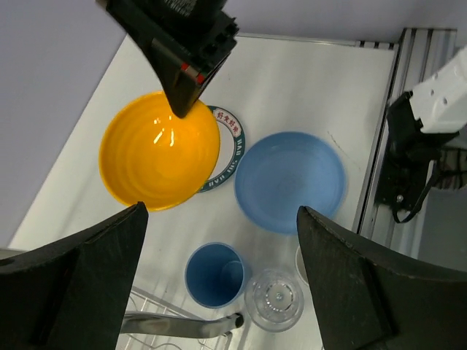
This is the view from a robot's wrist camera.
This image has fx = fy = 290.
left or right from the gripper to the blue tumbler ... left
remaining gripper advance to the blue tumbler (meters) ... 0.091
